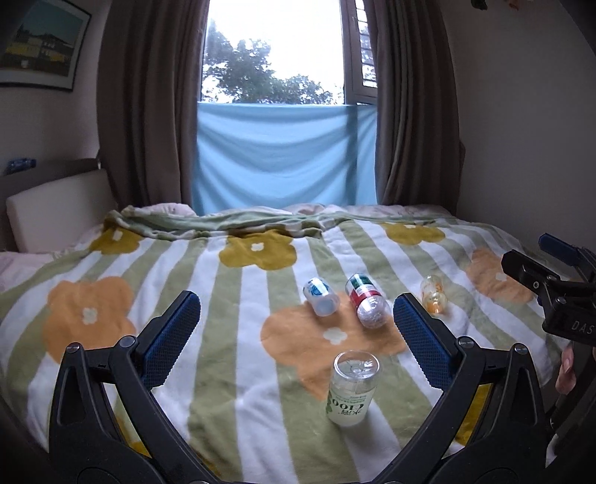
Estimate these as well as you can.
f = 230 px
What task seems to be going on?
Picking up bottles and containers from a bed

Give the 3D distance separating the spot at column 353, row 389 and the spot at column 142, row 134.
about 1.22 meters

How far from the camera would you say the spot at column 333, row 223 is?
about 0.84 meters

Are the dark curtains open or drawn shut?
The dark curtains are open, pulled to either side of the window.

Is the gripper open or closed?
Wide open

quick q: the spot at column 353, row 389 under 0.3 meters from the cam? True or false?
true

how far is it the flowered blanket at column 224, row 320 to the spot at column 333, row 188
about 0.99 meters

